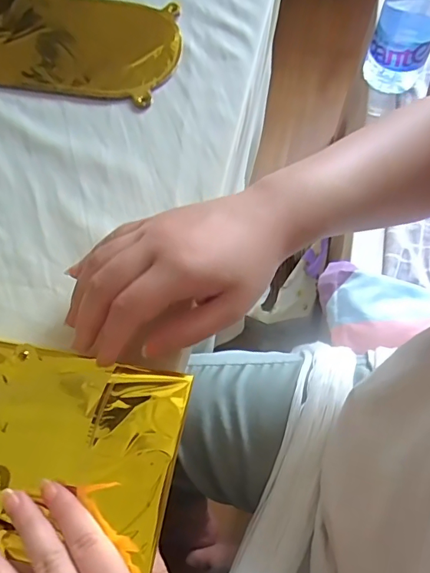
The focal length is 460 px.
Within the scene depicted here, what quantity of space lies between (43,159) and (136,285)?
0.179 metres

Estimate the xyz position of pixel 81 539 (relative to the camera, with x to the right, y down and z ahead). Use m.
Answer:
(-0.072, 0.137, 0.234)

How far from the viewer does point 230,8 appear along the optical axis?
45.7 cm

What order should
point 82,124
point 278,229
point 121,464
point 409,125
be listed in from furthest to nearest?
point 82,124, point 409,125, point 278,229, point 121,464

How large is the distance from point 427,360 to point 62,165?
316mm

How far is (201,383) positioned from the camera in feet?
1.648

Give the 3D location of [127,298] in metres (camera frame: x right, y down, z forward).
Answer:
(-0.049, 0.008, 0.257)

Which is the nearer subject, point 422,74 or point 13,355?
point 13,355

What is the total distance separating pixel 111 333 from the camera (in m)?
0.263

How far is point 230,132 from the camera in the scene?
0.386m

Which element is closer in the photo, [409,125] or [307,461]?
[409,125]

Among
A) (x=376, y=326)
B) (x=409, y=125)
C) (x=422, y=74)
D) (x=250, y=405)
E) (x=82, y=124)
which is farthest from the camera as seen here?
(x=422, y=74)

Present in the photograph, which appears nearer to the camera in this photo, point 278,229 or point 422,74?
point 278,229

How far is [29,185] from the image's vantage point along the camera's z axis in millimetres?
364

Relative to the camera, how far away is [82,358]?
0.292 metres

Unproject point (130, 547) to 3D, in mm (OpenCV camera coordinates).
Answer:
(-47, 147, 242)

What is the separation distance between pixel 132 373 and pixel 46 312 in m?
0.079

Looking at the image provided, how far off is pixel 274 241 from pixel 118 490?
0.180 metres

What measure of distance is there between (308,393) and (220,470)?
12.9 cm

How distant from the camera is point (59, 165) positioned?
1.223 ft

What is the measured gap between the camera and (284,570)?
1.407 ft

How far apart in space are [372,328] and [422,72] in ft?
1.750

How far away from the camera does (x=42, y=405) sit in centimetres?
27.9
